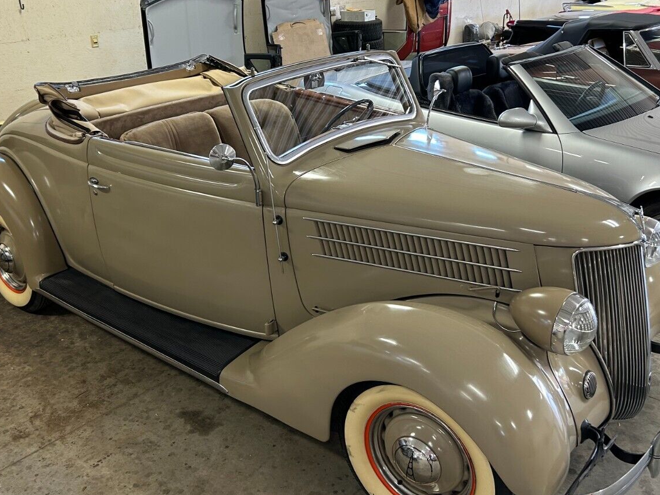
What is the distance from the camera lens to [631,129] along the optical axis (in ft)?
14.1

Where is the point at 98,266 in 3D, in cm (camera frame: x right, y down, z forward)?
(-130, 10, 367)

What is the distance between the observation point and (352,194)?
267cm

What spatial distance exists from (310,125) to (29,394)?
1.97 meters

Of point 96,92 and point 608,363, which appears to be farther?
point 96,92

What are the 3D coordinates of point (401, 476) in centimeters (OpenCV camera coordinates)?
(26, 84, 247)

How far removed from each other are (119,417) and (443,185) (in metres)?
1.88

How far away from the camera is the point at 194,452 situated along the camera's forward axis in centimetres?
292

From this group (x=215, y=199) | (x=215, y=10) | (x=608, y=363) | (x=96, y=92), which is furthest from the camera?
(x=215, y=10)

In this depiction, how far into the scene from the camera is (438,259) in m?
2.56

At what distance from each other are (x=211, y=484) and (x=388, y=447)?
2.65ft

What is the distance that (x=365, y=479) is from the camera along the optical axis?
99.4 inches

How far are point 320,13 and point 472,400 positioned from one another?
737 cm

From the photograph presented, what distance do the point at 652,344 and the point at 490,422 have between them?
1.14 meters

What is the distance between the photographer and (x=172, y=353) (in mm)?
3046

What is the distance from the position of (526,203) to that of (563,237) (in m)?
0.20

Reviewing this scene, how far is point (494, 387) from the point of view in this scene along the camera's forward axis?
2.08m

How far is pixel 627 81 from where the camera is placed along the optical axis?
15.8 feet

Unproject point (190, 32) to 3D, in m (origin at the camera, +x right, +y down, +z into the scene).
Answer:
(-1.55, -2.40, 7.15)

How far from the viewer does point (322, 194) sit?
2700 mm

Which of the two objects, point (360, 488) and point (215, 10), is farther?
point (215, 10)

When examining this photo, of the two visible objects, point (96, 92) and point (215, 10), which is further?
point (215, 10)

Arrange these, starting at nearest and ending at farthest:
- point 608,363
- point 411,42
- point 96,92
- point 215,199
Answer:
point 608,363, point 215,199, point 96,92, point 411,42
